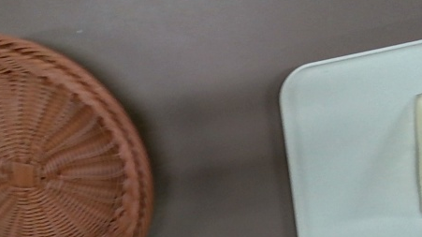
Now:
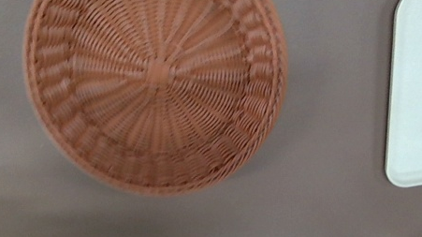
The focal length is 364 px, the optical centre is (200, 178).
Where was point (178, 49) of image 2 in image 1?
[40, 150]
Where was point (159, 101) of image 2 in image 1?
[33, 201]
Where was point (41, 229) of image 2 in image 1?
out of view
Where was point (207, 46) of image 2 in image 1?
[72, 144]
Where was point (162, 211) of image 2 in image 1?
out of view
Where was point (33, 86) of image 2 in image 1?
out of view
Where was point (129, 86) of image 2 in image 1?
out of view
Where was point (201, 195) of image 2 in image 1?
out of view
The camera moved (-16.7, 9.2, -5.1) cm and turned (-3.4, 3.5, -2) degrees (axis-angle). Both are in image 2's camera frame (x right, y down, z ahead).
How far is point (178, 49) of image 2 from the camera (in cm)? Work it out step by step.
Same point in image 1: (40, 150)
Lens distortion: small
Corrected for the turn = (40, 150) rotated by (3.4, -3.5, 2) degrees = (13, 121)
Parallax in x = 13 - 178 = -165 px
Pixels from centre = 13 - 200 = -187 px
Depth = (focal length × move right - pixels from centre × move ahead) / parallax = (364 × (-16.7) - (-187) × (-5.1)) / (-165) = (-6078.8 - 953.7) / (-165) = -7032.5 / (-165) = 42.6 cm
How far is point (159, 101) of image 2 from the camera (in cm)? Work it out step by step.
Same point in image 1: (33, 201)
Lens distortion: small
Corrected for the turn = (33, 201) rotated by (3.4, -3.5, 2) degrees = (5, 173)
Parallax in x = 5 - 159 = -154 px
Pixels from centre = 5 - 200 = -195 px
Depth = (focal length × move right - pixels from centre × move ahead) / parallax = (364 × (-16.7) - (-195) × (-5.1)) / (-154) = (-6078.8 - 994.5) / (-154) = -7073.3 / (-154) = 45.9 cm
